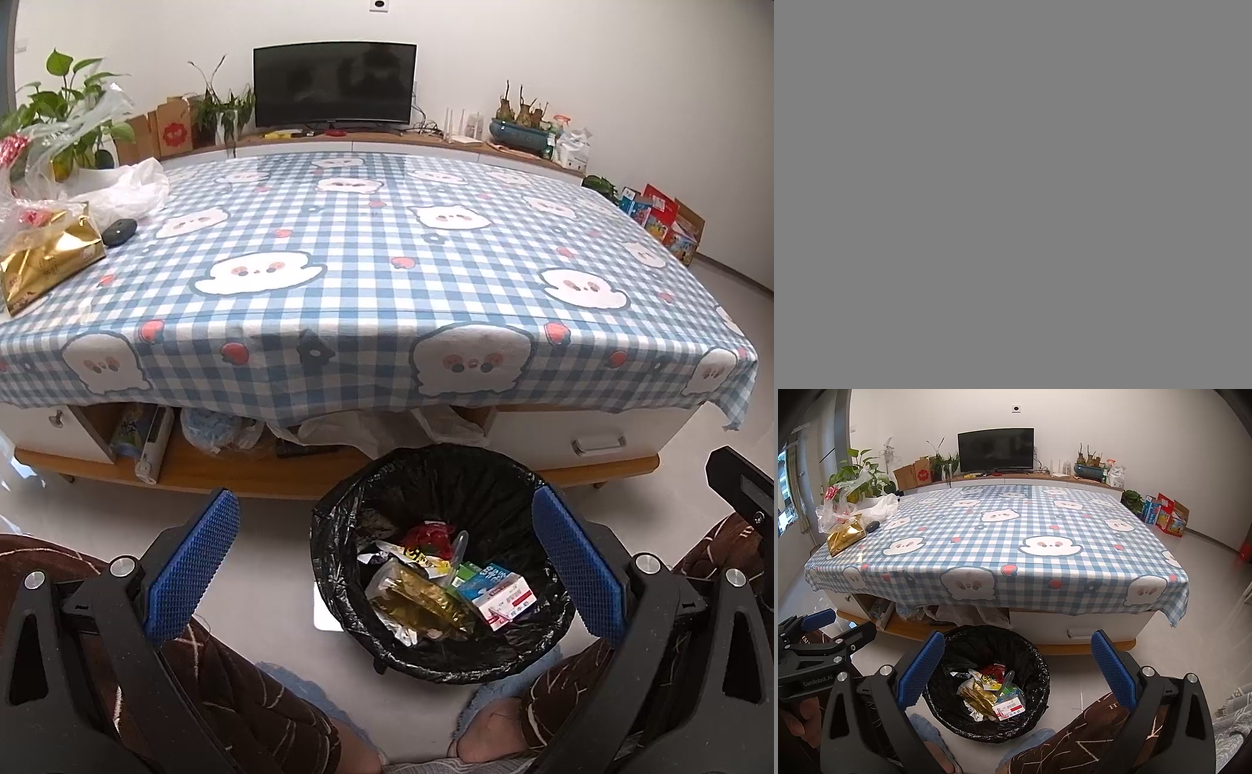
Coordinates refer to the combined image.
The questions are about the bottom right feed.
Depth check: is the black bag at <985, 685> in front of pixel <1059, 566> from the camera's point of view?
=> no
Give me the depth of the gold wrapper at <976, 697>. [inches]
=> That's 16.5 inches.
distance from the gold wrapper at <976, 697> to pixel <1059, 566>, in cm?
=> Around 40.7 centimetres, point to point.
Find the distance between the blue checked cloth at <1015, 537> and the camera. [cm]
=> It's roughly 37.9 centimetres from the lens.
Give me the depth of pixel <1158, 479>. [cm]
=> About 145.1 centimetres.
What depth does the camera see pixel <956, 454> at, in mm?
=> Looks like 1492 millimetres.
